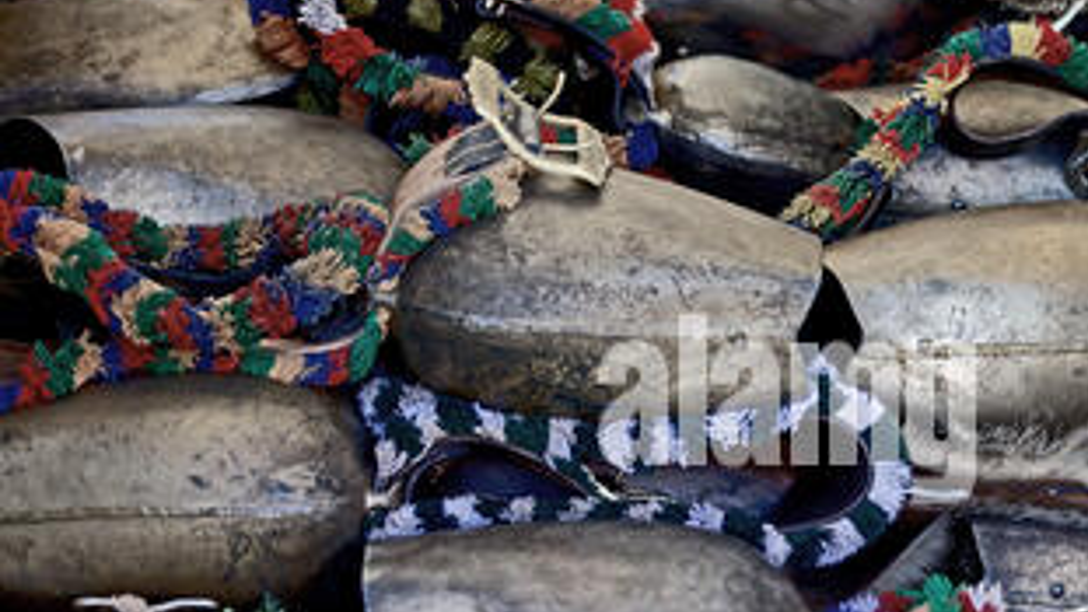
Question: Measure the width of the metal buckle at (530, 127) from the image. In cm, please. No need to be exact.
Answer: 4 cm.

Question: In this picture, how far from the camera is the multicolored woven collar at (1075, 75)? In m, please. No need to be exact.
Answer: 1.36 m.

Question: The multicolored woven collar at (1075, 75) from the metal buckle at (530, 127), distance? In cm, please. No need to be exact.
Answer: 32 cm.

